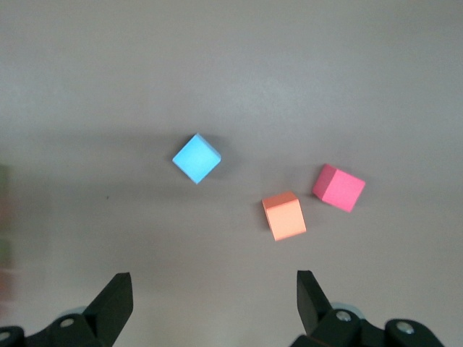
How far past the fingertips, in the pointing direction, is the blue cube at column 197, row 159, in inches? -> 12.6 inches
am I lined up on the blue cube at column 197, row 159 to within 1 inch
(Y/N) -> N
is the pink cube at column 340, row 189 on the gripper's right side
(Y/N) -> Y
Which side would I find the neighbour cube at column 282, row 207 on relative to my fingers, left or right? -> right
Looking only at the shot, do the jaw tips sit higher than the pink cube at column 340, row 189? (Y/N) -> N
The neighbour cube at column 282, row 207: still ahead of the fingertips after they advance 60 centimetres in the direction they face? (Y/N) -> N
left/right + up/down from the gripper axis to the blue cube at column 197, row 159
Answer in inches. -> 1.9 inches to the left, 1.9 inches up
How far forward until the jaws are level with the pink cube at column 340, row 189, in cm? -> 33.5 centimetres
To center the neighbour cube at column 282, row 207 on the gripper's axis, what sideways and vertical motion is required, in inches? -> 4.0 inches to the right, 1.5 inches down
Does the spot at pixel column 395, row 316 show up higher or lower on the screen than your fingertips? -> lower
